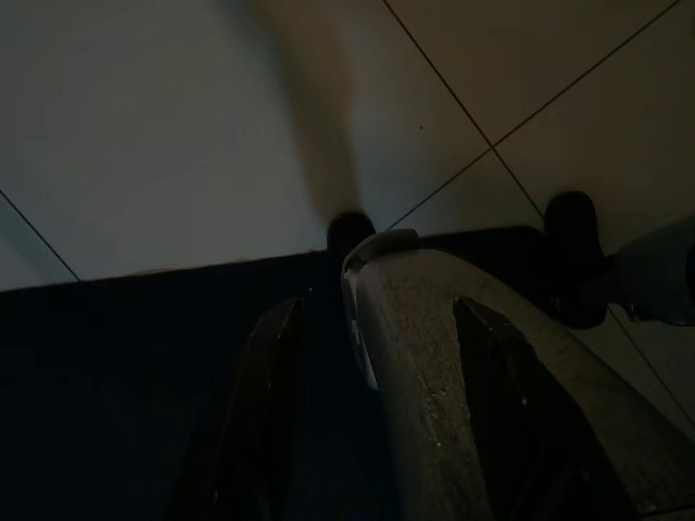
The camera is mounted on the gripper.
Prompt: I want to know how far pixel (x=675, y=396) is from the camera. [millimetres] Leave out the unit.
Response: 619

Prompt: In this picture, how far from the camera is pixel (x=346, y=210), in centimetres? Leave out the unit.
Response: 58.1

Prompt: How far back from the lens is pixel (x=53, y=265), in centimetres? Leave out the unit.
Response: 59.3

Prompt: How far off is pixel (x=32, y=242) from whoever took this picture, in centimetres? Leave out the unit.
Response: 58.6

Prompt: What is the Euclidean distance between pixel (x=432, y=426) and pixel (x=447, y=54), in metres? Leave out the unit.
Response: 0.537

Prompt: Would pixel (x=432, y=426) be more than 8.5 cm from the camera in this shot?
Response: yes

